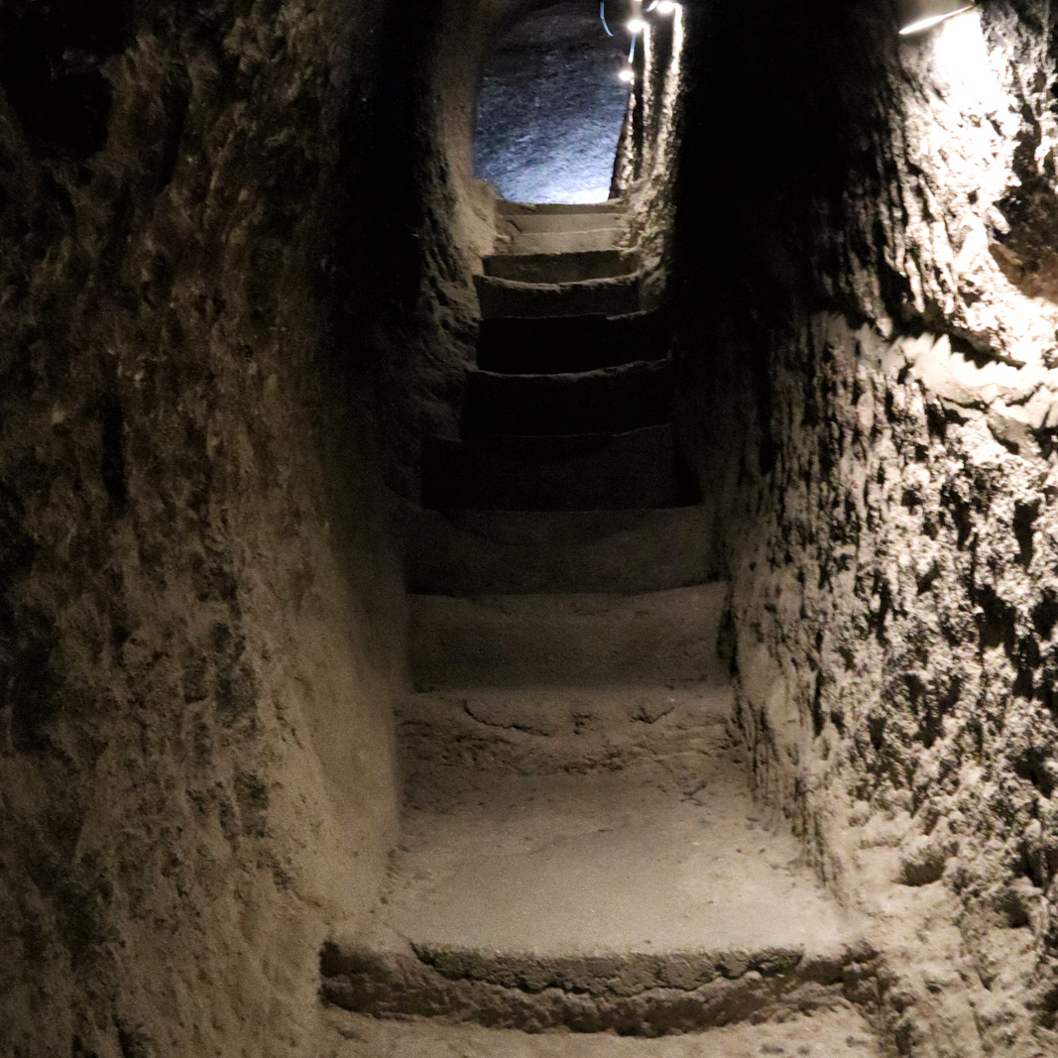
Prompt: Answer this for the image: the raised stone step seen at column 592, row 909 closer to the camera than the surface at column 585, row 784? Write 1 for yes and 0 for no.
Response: 1

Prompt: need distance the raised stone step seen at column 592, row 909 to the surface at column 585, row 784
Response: about 0.50 m

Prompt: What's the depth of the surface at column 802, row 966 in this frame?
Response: about 2.27 m

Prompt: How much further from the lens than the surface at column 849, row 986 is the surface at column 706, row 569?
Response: about 1.08 m

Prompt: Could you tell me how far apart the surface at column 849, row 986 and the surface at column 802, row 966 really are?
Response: about 0.08 m

